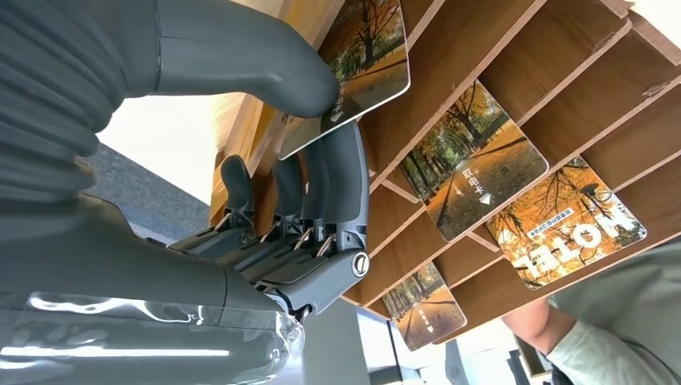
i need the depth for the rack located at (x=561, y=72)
11.6 centimeters
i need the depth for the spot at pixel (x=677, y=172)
14.4 centimeters
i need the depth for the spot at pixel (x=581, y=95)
13.1 centimeters
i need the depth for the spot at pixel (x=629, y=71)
11.9 centimeters
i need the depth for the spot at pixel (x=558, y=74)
11.7 centimeters
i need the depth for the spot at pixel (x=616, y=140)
13.9 centimeters
